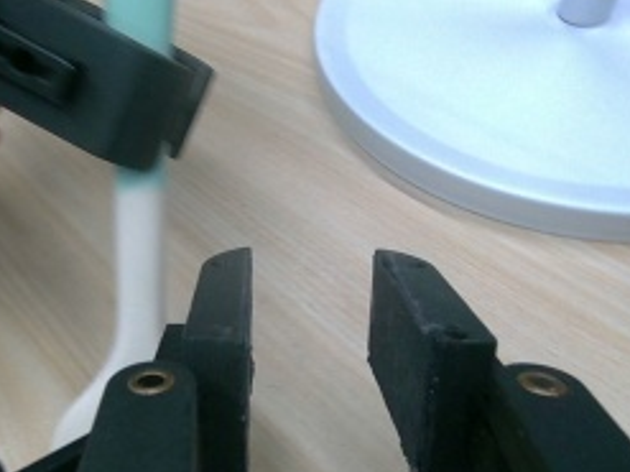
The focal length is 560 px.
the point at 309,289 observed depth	0.169 meters.
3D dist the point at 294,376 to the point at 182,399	0.090 meters.
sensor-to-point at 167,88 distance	0.107 meters.
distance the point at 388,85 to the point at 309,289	0.087 meters.
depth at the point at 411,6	0.242 meters.
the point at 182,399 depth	0.065 meters.
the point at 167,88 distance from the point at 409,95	0.119 meters.
